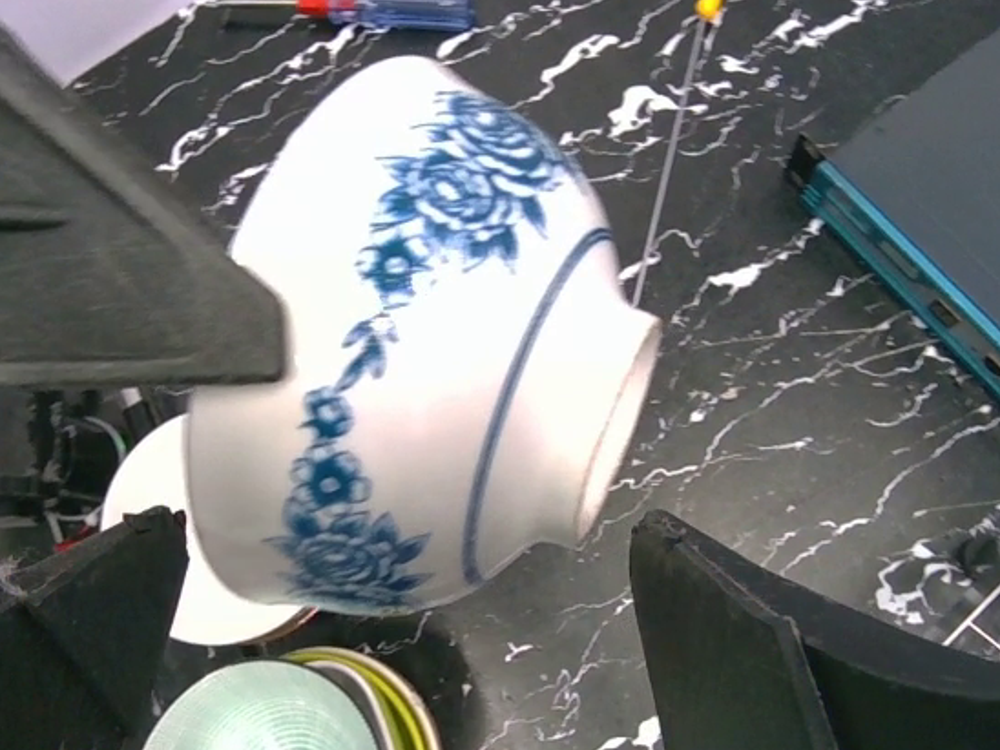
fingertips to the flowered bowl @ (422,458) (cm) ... 3
